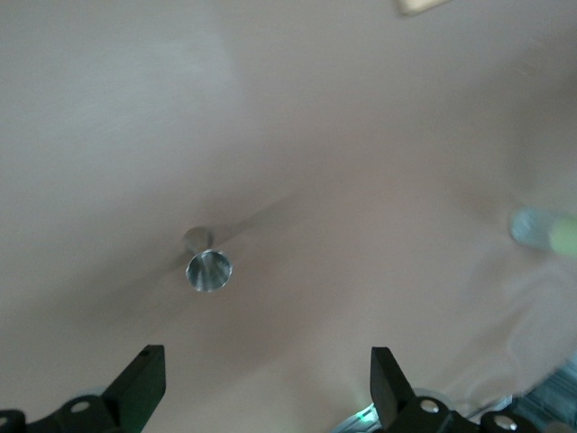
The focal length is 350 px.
Please tell me whether the spot at (216, 336) or the spot at (394, 404) is farther from the camera.
The spot at (216, 336).
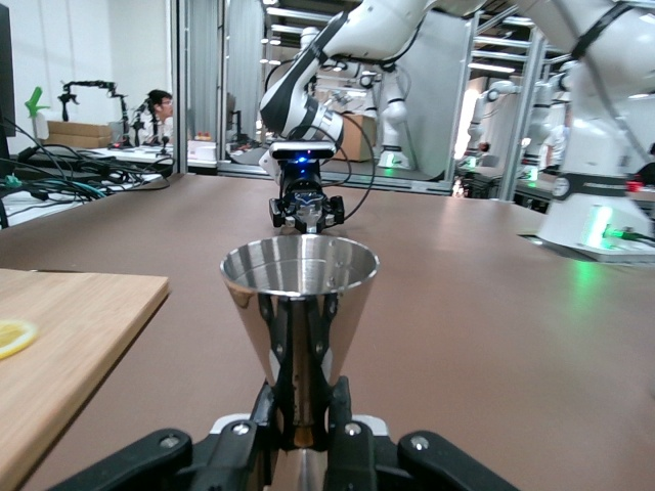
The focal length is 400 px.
Please tell me whether the spot at (223, 67) or the spot at (606, 284) is farther from the camera.
The spot at (223, 67).
